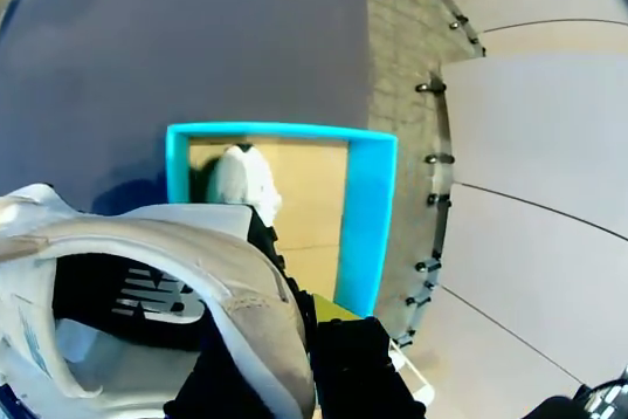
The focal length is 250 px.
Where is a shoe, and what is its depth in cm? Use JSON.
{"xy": [241, 179], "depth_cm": 34.0}
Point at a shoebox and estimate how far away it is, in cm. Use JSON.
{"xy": [332, 173], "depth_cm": 45.4}
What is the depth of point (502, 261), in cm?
109.3
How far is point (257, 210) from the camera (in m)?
0.34
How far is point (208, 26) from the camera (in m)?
0.33
